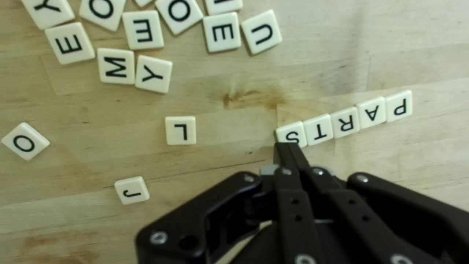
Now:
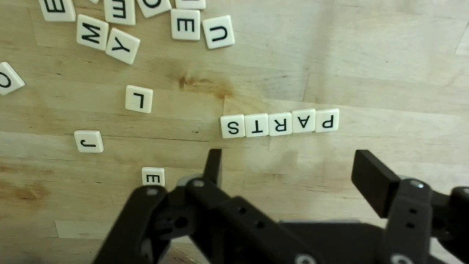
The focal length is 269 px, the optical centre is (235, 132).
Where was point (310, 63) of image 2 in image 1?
[371, 44]
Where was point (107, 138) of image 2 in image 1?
[151, 182]
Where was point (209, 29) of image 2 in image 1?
[251, 31]
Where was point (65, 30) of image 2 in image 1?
[86, 71]
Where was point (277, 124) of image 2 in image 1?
[343, 123]
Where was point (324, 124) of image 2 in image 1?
[396, 111]
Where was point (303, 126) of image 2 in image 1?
[372, 118]
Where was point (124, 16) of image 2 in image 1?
[150, 38]
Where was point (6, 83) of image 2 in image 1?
[28, 146]
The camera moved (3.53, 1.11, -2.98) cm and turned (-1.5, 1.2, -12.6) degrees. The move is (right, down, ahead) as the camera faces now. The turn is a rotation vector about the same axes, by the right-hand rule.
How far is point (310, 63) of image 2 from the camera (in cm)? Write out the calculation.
Same point in image 1: (371, 44)
Lens distortion: small
Corrected for the turn = (371, 44) rotated by (1.5, -1.2, 12.6) degrees = (382, 68)
Shift in x = 382 - 310 = 72 px
Pixels from centre = 382 - 235 = 147 px
Depth = (focal length × move right - pixels from centre × move ahead) / shift = (269 × 3.53 - 147 × (-2.98)) / 72 = (949.57 - (-438.06)) / 72 = 1387.63 / 72 = 19.3 cm
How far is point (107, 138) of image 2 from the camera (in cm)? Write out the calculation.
Same point in image 1: (151, 182)
Lens distortion: small
Corrected for the turn = (151, 182) rotated by (1.5, -1.2, 12.6) degrees = (137, 155)
Shift in x = 137 - 107 = 30 px
Pixels from centre = 137 - 235 = -98 px
Depth = (focal length × move right - pixels from centre × move ahead) / shift = (269 × 3.53 - (-98) × (-2.98)) / 30 = (949.57 - 292.04) / 30 = 657.53 / 30 = 21.9 cm
